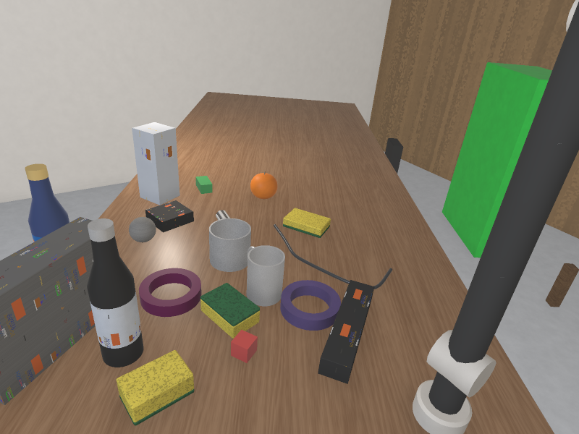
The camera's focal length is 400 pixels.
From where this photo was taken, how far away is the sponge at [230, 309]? 668 millimeters
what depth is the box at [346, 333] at 639 millimeters
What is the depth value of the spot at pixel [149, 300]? 687 millimeters
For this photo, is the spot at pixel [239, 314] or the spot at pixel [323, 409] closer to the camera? the spot at pixel [323, 409]
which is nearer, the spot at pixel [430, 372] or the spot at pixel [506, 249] the spot at pixel [506, 249]
